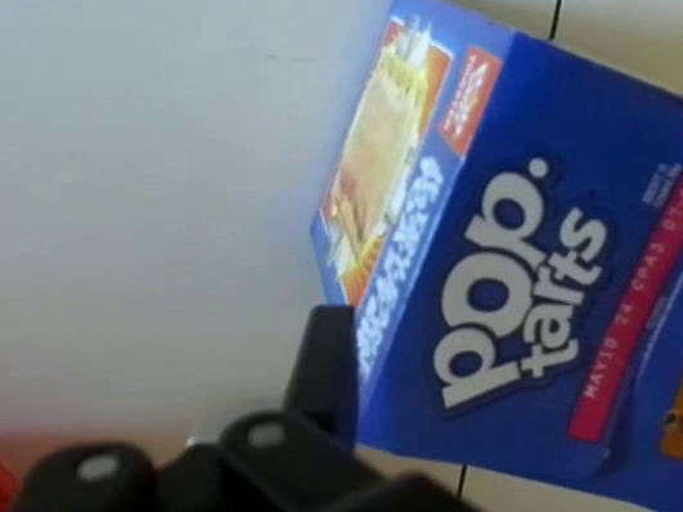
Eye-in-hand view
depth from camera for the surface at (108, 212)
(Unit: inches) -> 12.2 inches
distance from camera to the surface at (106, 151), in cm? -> 30.4 centimeters
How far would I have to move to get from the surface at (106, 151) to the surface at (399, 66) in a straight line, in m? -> 0.102 meters
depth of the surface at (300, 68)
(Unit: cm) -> 30.0 centimeters
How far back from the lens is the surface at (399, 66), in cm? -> 25.9 centimeters
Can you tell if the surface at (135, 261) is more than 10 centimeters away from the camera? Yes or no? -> Yes
